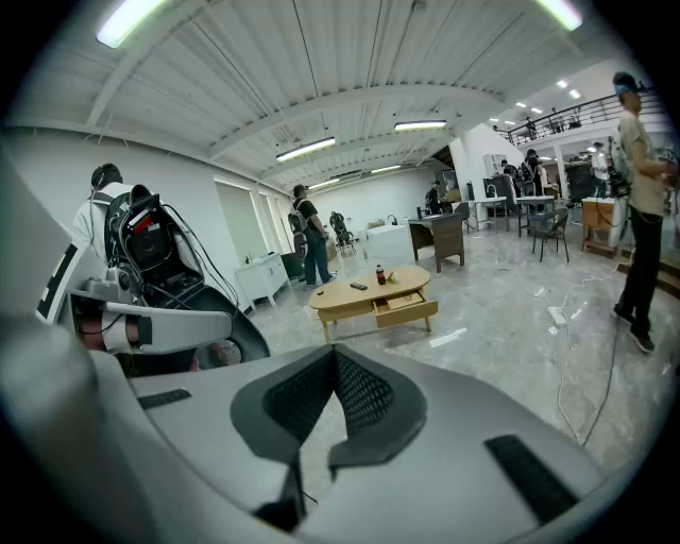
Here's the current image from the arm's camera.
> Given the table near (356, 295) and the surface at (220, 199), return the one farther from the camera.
The surface at (220, 199)
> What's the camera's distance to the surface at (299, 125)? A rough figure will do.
Roughly 7 feet
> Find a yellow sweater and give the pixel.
No yellow sweater in view
